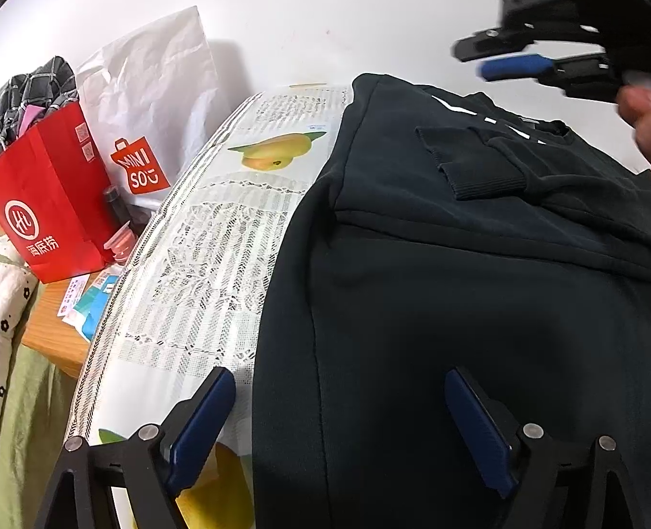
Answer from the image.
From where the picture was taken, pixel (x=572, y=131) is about 330 millimeters away.
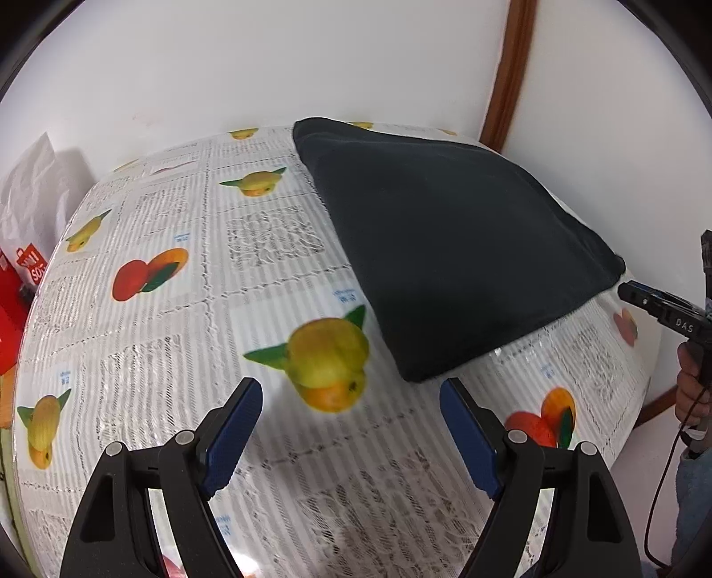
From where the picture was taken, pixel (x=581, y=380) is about 175 millimeters away.
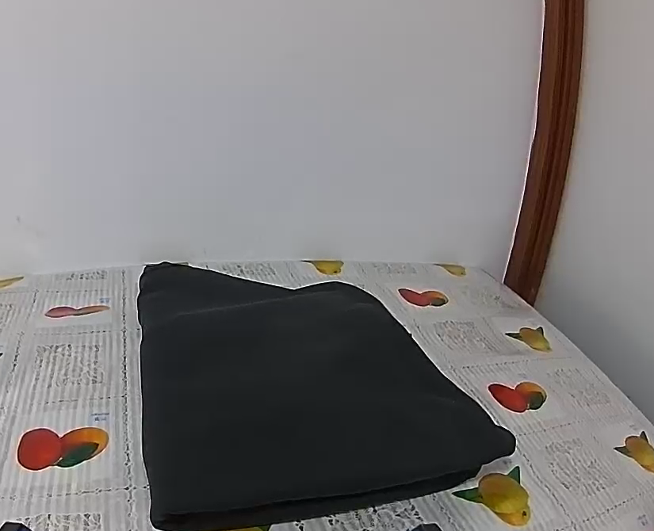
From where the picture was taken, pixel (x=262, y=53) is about 658 millimeters away.
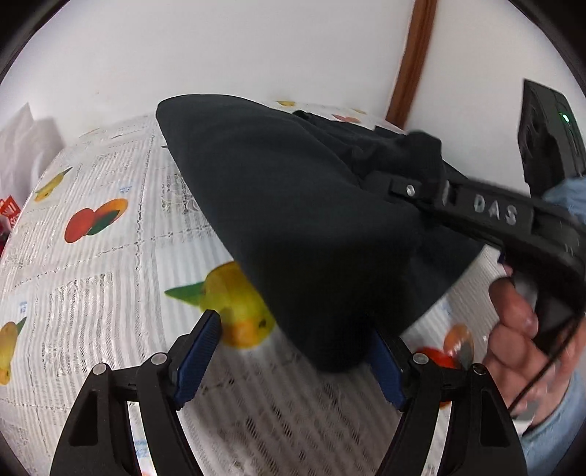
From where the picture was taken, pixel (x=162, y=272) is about 135 millimeters away.
